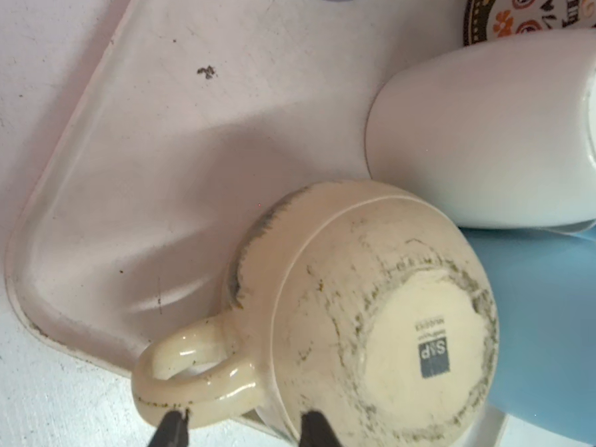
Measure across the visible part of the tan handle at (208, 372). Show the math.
Real span ≈ 4.2 cm
Opposite edges: (136, 403), (248, 355)
Span in pixels = sqrt((248 - 136)^2 + (403 - 355)^2) = 122 px
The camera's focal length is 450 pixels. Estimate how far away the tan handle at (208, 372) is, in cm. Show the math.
Distance = focal length * real span / span in pixels = 450 * 4.2 / 122 = 15.5 cm
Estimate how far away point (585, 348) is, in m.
0.15
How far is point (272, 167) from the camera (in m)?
0.22
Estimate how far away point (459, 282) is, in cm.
14.4
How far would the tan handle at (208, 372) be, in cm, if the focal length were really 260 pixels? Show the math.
Distance = focal length * real span / span in pixels = 260 * 4.2 / 122 = 9.0 cm
